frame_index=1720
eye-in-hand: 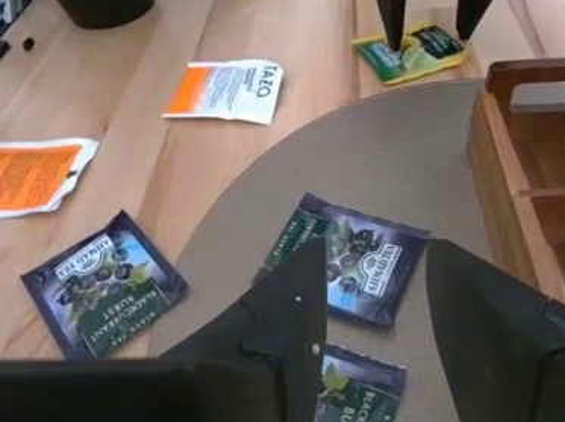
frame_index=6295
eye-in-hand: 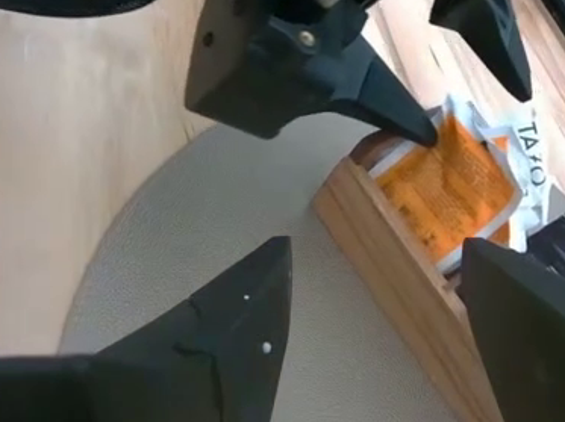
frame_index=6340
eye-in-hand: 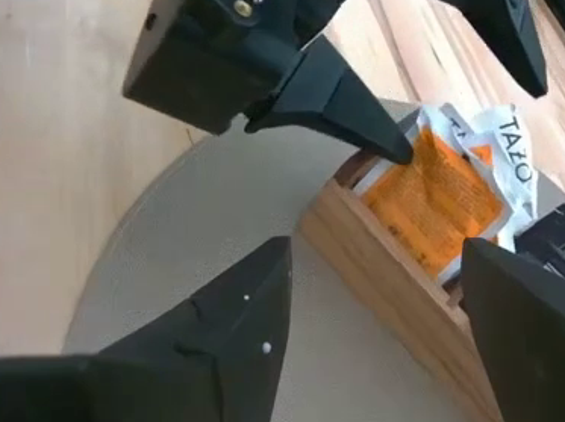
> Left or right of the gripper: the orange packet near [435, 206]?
right
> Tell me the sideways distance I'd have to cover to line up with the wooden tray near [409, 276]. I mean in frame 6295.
right by 2.6 cm
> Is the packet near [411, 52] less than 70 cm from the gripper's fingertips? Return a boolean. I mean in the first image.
true
